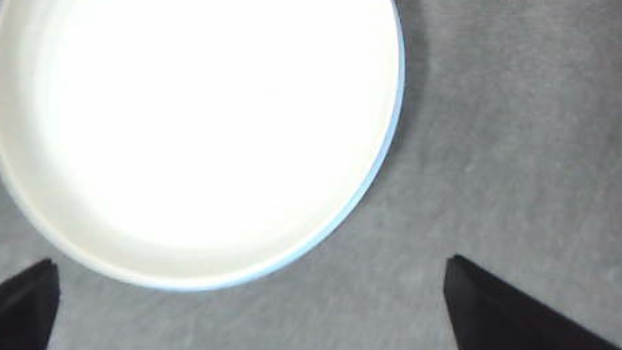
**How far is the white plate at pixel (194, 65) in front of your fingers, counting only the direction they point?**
8.1in

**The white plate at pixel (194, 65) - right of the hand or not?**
no

